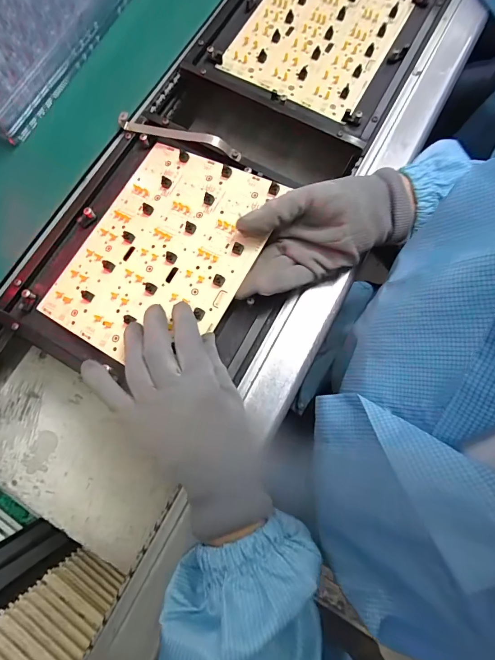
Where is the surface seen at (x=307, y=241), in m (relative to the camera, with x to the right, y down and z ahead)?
(0.053, -0.081, 0.316)

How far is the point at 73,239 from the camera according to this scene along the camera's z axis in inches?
14.03

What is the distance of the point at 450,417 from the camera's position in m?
0.22

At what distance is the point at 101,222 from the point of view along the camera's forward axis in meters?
0.35

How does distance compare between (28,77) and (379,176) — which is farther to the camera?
(28,77)

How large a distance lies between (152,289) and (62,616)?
46.0 cm

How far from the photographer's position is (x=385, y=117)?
38.4 centimetres

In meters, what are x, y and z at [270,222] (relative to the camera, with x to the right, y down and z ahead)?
(0.019, -0.094, 0.300)

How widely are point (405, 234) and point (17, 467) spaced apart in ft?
1.54

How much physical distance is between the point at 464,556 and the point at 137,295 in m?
0.29

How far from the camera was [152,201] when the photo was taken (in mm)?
355

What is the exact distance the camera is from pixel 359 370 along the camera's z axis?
27.9cm

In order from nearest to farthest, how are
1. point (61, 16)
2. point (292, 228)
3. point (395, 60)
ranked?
point (292, 228), point (61, 16), point (395, 60)

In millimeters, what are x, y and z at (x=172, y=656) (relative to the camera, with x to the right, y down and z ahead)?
(-47, 198, 237)

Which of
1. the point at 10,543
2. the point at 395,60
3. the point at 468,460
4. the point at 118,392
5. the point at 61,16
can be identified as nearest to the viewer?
the point at 468,460

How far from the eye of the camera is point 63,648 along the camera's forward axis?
1.461 feet

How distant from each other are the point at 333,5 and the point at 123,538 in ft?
2.17

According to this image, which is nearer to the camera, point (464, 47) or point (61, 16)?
point (61, 16)

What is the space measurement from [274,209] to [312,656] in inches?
12.45

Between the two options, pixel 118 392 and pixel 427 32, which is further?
pixel 427 32

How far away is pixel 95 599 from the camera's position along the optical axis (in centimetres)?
54.3

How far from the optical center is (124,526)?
1.329 feet

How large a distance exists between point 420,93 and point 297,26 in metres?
0.17
